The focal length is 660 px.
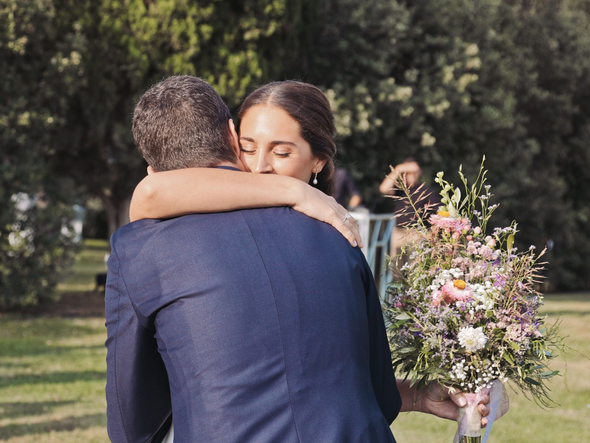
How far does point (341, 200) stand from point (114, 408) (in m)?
7.74

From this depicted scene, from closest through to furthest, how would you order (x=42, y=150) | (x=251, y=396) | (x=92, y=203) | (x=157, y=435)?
(x=251, y=396) < (x=157, y=435) < (x=42, y=150) < (x=92, y=203)

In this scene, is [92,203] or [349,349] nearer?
[349,349]

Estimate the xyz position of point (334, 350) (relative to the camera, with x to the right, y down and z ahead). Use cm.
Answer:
(10, 33, 170)

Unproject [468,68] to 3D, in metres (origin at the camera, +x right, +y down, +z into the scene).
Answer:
(3.90, -3.44, 14.81)

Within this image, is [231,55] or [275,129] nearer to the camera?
[275,129]

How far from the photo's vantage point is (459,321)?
7.21 feet

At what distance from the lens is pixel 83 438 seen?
4.88 metres

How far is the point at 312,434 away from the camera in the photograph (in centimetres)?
165

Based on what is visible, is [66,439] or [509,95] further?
[509,95]

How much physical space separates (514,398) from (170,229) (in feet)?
17.7

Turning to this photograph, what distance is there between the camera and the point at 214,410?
1.67 m

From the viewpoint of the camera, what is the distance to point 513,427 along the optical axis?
17.6 ft

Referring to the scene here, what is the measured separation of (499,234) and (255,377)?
1101 mm

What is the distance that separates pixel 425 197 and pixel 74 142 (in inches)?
419

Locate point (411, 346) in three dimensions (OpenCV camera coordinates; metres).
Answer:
(0.41, 0.44, 2.30)

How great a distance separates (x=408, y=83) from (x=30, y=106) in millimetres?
7965

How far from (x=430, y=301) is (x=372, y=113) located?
1153 centimetres

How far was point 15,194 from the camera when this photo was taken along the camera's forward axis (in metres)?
10.4

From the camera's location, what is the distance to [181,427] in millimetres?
1772

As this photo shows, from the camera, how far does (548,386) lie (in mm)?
6781

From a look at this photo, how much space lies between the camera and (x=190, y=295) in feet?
5.59

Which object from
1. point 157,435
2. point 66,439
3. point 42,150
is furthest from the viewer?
point 42,150
